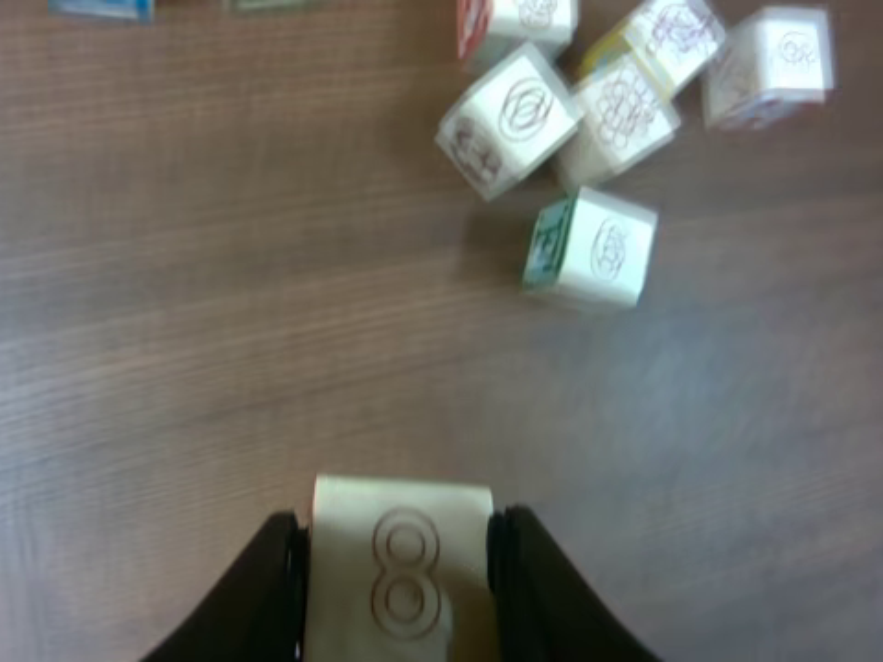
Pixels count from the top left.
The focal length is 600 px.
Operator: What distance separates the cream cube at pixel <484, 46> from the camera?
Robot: about 198 millimeters
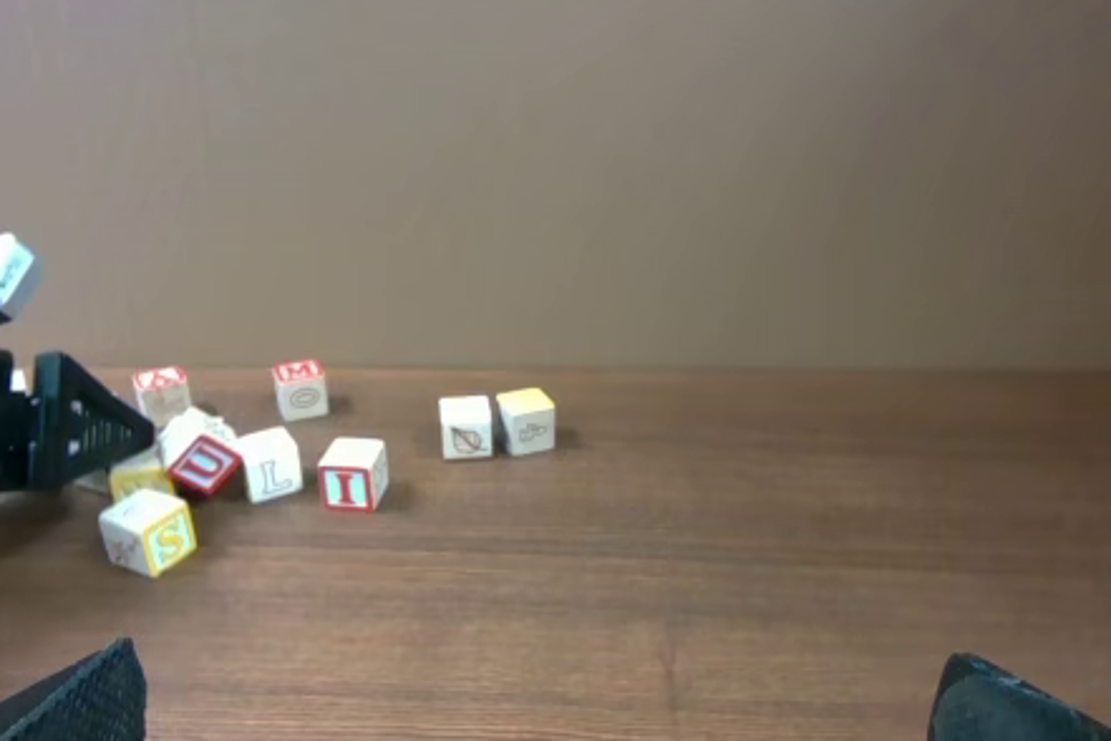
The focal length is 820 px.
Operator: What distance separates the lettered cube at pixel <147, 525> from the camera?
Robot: about 392 millimeters
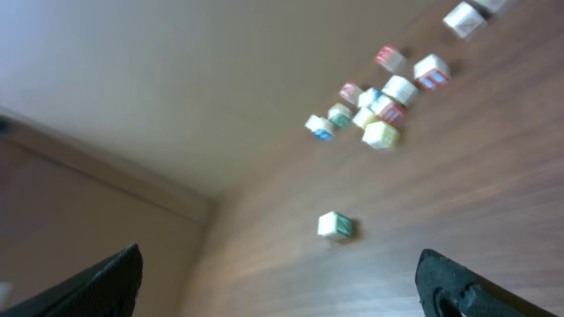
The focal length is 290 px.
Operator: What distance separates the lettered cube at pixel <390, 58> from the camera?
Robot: about 497 millimeters
